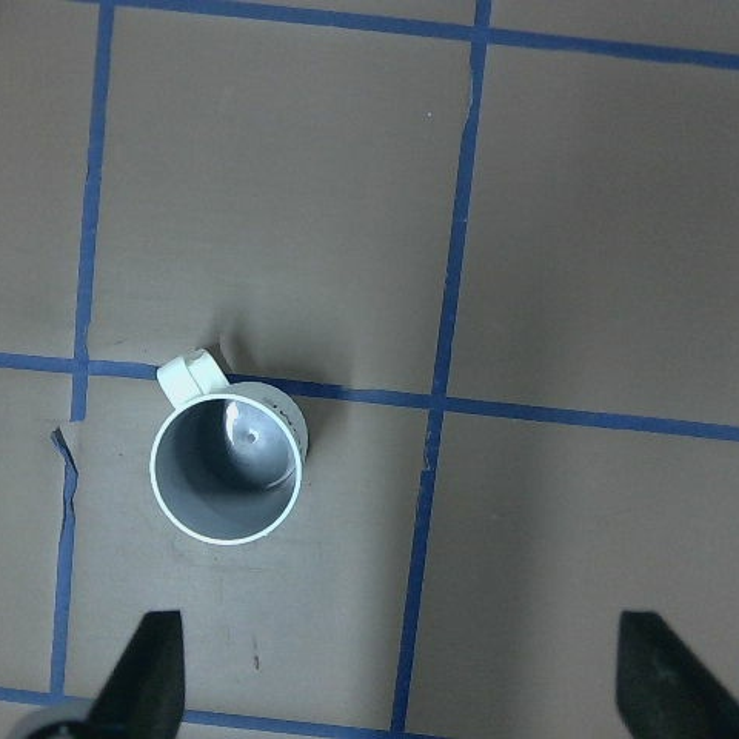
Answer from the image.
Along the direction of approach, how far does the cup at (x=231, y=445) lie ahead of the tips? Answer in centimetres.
31.8 cm
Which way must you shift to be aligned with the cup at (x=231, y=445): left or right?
Left
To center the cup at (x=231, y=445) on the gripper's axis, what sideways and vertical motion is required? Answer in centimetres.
8.7 cm to the left, 2.8 cm down
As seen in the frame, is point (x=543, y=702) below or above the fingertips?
Below
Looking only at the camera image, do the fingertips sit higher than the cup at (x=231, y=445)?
No
